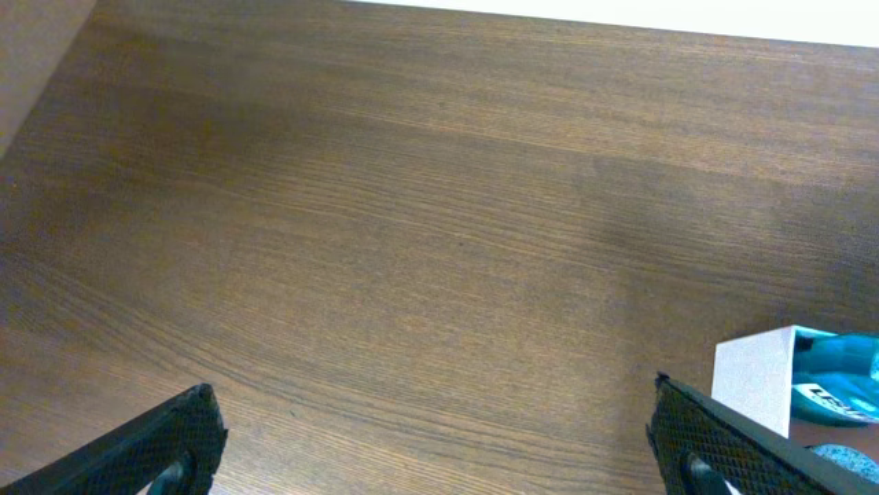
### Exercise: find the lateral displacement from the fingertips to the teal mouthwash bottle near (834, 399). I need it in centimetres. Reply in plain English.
Centering the tool tip on the teal mouthwash bottle near (834, 399) calls for a sideways translation of 20.3 centimetres right.

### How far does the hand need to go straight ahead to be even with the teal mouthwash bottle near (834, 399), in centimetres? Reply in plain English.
Ignoring sideways offset, the teal mouthwash bottle near (834, 399) is ahead of the fingertips along the tool axis by 10.0 centimetres.

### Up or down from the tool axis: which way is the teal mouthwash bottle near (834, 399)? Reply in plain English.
In gripper coordinates, the vertical direction toward the teal mouthwash bottle near (834, 399) is down.

